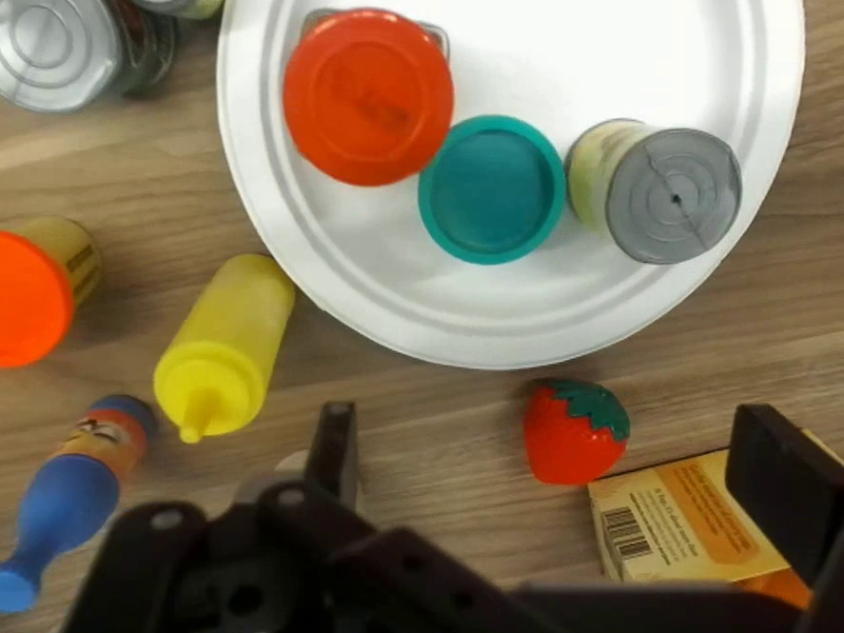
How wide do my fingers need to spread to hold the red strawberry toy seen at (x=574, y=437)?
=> I'd put it at 4.5 centimeters.
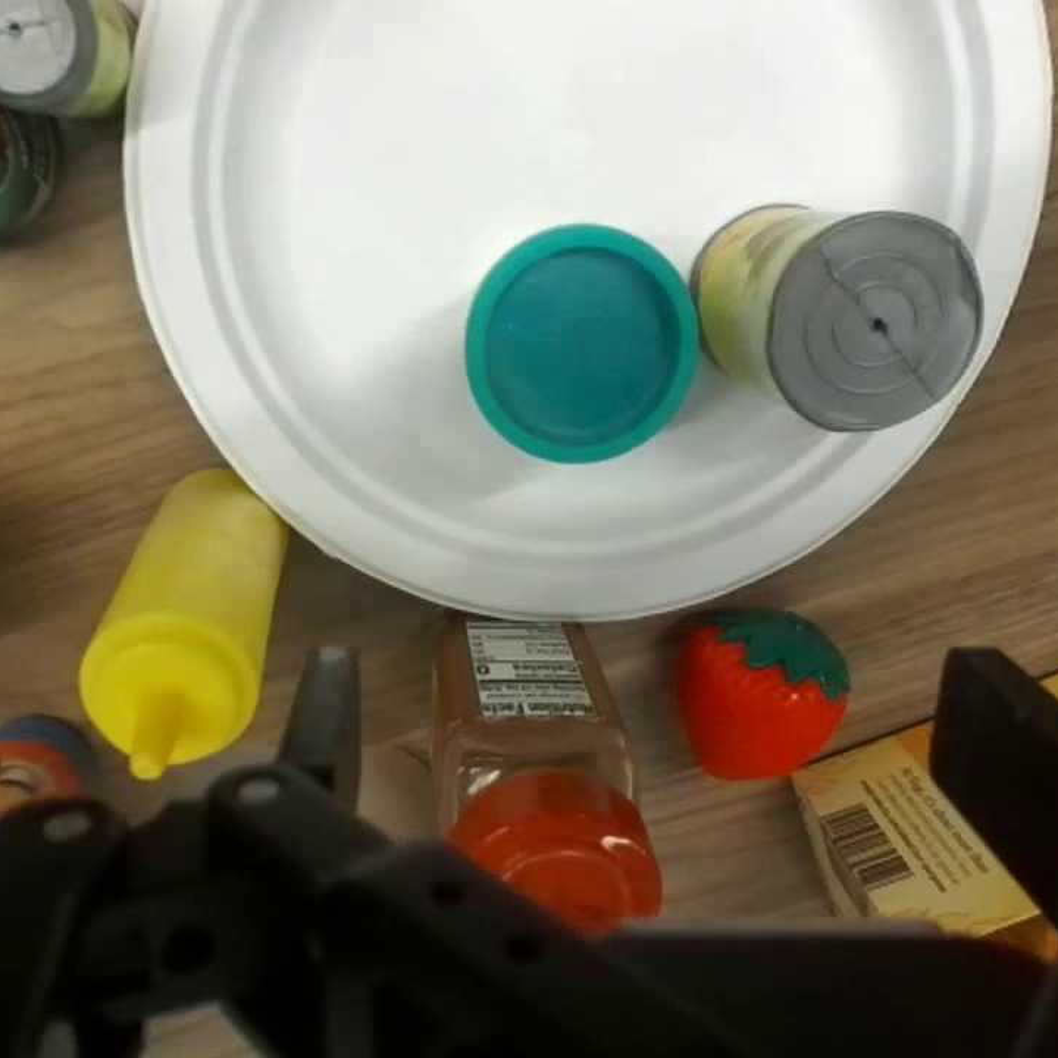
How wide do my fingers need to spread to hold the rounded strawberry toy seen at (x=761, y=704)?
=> I'd put it at 4.5 centimeters.
